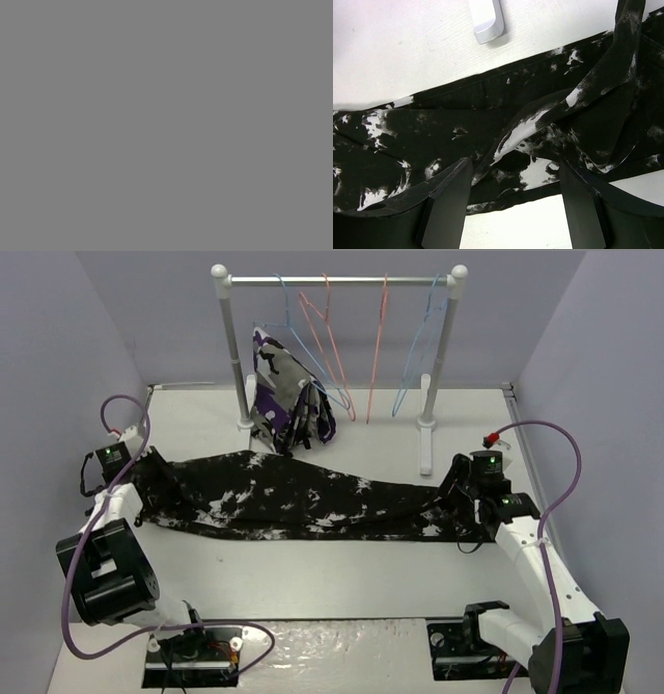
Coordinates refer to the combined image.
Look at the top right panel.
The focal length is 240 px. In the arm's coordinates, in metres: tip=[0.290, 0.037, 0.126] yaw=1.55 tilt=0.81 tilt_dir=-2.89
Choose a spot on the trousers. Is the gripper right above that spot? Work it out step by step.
Trousers: pixel (445, 106)
Spot straight below the gripper: (545, 140)
Error right in the image ≈ -0.130 m
Error up in the image ≈ 0.038 m
Image right, in the arm's axes = (cos(yaw), sin(yaw)) = (cos(1.55), sin(1.55)) = (0.021, 1.000)
Image up, in the arm's axes = (-sin(yaw), cos(yaw)) = (-1.000, 0.021)
Move = error right * image right + error up * image up = -0.130 * (0.021, 1.000) + 0.038 * (-1.000, 0.021) = (-0.041, -0.129) m
Goal = tip + move = (0.290, 0.037) + (-0.041, -0.129) = (0.249, -0.092) m
Distance to move = sqrt((-0.041)^2 + (-0.129)^2) = 0.135 m
Lined up (within 0.02 m)? 0.135 >= 0.02, so no
